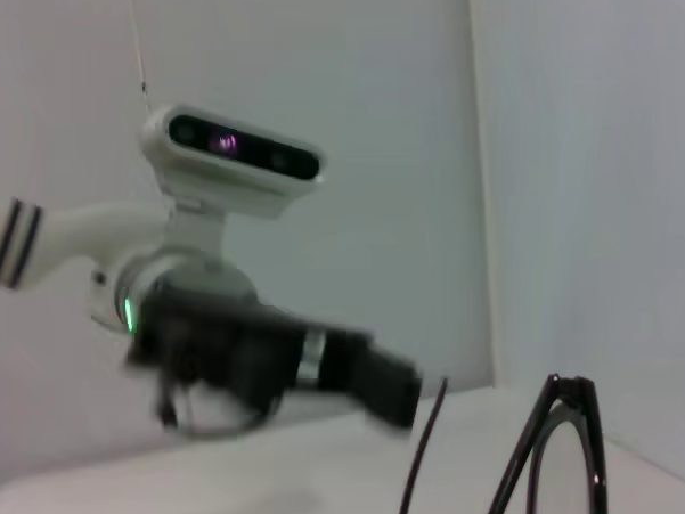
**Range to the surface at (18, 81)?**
about 24.9 inches

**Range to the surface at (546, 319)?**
about 27.2 inches

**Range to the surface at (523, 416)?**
about 27.2 inches

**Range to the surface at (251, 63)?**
about 26.9 inches

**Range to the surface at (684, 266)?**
about 20.9 inches

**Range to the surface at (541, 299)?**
about 27.3 inches

